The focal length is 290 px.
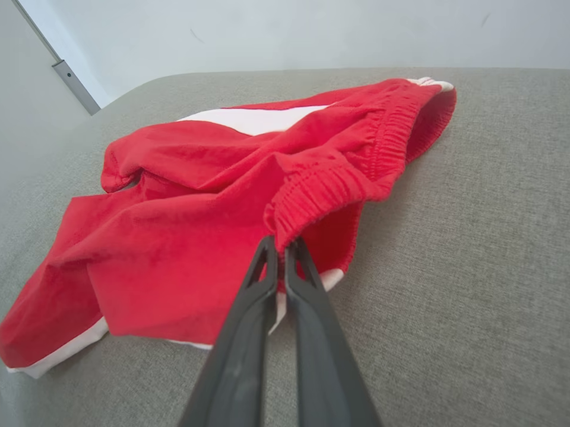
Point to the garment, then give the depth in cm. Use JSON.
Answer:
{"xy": [197, 207], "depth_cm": 15.8}

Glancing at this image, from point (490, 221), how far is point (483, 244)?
16mm

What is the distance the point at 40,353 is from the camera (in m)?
0.171

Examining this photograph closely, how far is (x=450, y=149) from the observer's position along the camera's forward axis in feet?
0.654

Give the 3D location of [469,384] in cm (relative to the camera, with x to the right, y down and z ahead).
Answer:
(7.6, 7.0, 11.1)

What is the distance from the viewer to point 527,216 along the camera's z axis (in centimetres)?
15.0

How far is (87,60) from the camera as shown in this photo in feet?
2.815

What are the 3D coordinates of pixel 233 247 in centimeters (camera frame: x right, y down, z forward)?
(-2.7, 1.8, 15.6)

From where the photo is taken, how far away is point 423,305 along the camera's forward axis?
0.136m

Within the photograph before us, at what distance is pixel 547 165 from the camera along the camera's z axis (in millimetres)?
168

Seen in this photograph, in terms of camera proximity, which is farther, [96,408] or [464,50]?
[464,50]

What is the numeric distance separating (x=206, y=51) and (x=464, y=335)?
0.690 m

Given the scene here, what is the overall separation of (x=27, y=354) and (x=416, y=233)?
0.787 feet

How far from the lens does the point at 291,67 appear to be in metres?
0.567

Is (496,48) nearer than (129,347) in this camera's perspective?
No

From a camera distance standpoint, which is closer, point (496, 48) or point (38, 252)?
point (38, 252)

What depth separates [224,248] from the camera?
6.14 inches

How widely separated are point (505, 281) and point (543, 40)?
0.401 m
